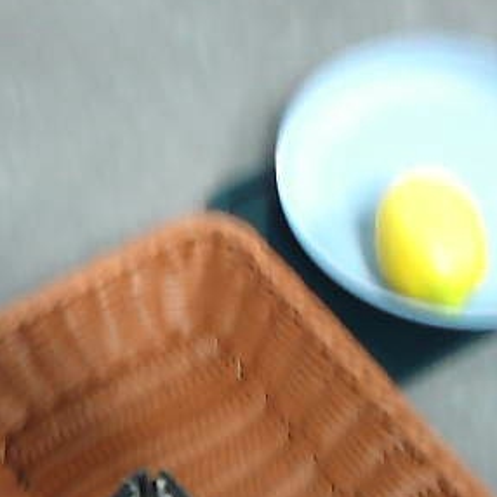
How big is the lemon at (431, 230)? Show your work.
Real size ≈ 7.6 cm
Edges: (431, 169), (431, 301)
Size in pixels = 301 - 169 = 132 px
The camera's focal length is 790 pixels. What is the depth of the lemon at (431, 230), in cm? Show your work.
Depth = focal length * real size / size in pixels = 790 * 7.6 / 132 = 45.5 cm
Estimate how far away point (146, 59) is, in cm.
57.3
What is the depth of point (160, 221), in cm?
49.7
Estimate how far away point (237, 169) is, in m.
0.519
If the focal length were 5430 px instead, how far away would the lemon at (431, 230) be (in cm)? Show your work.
Depth = focal length * real size / size in pixels = 5430 * 7.6 / 132 = 312.6 cm
